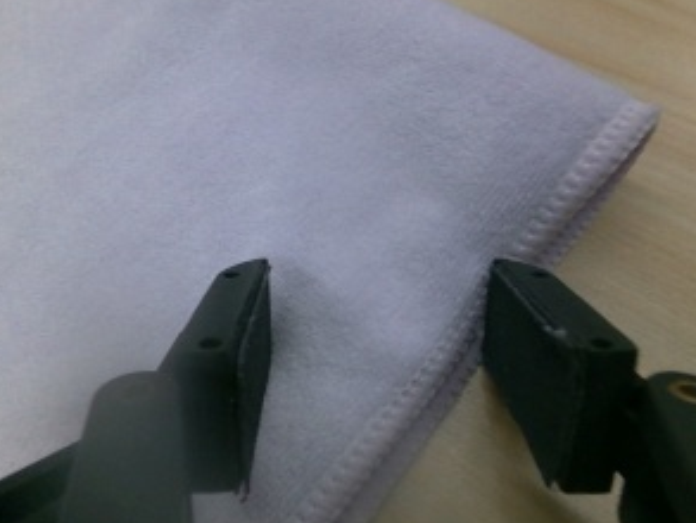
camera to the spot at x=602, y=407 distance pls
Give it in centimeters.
7.1cm
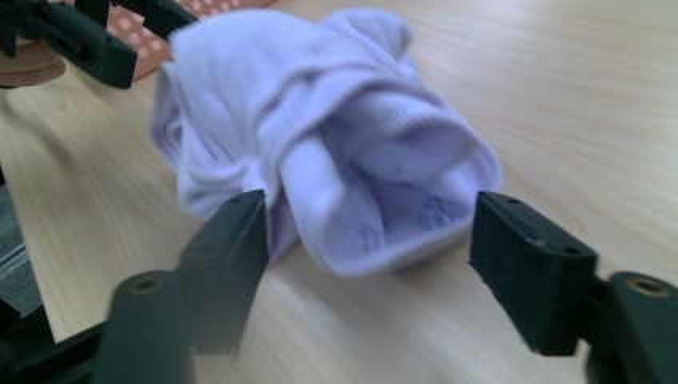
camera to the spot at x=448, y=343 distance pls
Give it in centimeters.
15.9cm
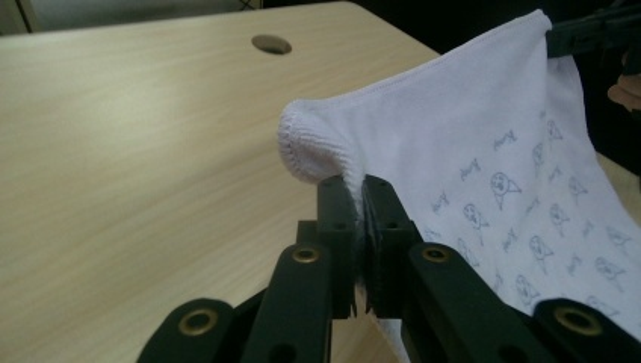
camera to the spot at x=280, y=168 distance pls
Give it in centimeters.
26.6cm
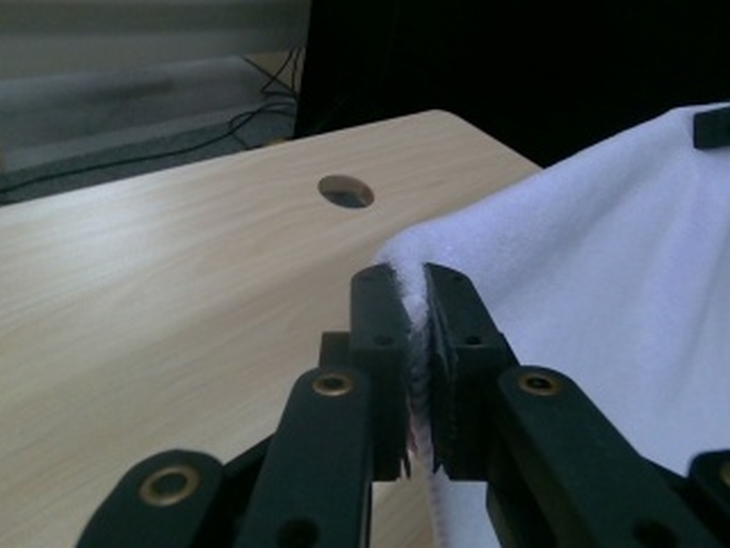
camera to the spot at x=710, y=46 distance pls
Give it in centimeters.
80.2cm
